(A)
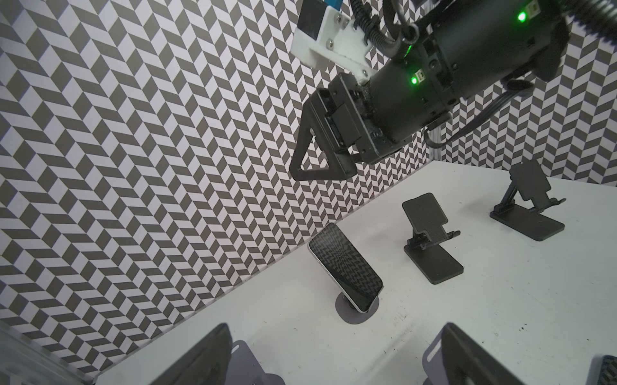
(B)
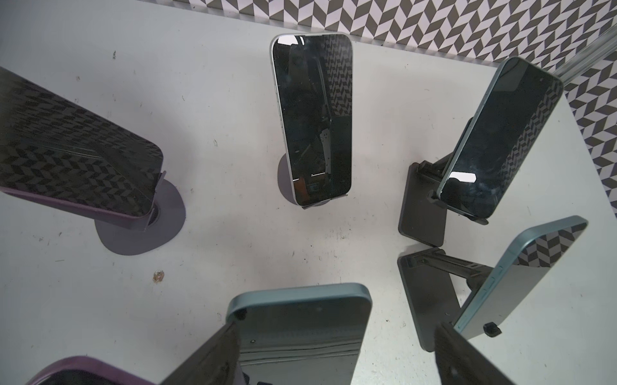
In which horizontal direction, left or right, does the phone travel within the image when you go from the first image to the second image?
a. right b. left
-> a
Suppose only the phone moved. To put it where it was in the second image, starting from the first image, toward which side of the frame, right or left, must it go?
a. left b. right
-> b
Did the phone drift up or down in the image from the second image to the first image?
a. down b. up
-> a
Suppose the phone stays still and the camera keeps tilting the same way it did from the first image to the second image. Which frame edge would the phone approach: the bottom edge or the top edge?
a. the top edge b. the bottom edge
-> a
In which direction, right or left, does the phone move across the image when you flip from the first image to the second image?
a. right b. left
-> a
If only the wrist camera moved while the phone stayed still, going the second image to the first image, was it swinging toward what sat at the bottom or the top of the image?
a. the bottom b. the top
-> b
